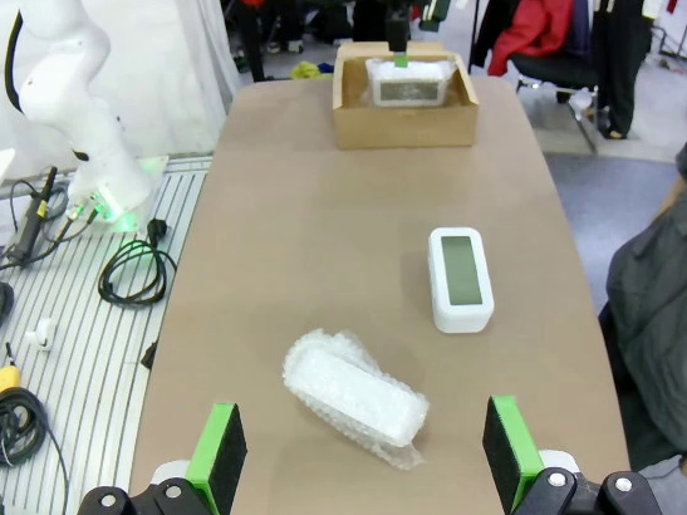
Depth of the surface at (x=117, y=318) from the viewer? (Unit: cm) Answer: Approximately 77.0 centimeters
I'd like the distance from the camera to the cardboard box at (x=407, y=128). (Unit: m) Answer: Approximately 0.754 meters
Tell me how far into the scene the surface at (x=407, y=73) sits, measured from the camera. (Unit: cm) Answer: Approximately 80.9 centimeters
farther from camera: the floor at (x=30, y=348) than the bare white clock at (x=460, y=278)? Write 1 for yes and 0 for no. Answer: 1
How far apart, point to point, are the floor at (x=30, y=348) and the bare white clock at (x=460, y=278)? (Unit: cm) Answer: Approximately 79.7 centimeters
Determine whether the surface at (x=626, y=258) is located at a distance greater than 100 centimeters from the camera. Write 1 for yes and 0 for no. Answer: 0
